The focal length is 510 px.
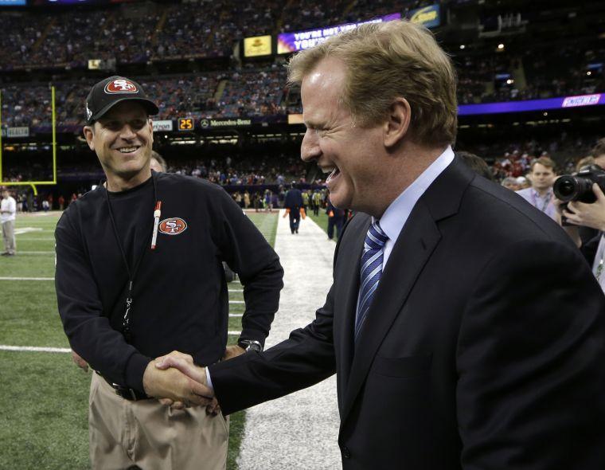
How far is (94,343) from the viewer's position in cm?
191

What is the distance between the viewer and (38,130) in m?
45.1

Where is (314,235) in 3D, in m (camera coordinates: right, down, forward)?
(0.39, 0.01, 17.48)

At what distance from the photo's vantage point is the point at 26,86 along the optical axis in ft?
174

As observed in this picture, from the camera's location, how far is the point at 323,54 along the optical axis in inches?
54.9

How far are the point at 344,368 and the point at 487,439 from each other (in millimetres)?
492

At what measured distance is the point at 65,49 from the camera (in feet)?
181

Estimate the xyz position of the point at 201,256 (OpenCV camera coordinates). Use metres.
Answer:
(-0.43, 0.09, 2.21)

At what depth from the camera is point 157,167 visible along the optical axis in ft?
17.1

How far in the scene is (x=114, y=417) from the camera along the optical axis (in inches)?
85.3

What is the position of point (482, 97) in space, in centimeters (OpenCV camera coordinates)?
(1349, -1032, 3841)

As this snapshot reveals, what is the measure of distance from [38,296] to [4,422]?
4811 millimetres

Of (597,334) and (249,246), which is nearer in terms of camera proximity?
(597,334)

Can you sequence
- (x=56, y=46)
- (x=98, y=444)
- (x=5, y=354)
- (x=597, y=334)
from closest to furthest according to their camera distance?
(x=597, y=334)
(x=98, y=444)
(x=5, y=354)
(x=56, y=46)

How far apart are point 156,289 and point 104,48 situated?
60174 mm

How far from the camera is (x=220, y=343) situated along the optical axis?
2.26m

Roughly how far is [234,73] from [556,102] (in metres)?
30.5

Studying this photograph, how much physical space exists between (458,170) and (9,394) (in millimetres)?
4561

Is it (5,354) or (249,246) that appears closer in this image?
(249,246)

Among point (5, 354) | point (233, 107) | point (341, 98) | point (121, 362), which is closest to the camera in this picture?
point (341, 98)

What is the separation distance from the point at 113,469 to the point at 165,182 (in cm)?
125

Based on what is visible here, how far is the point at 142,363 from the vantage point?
1.84 m

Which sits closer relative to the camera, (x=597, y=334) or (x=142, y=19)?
(x=597, y=334)
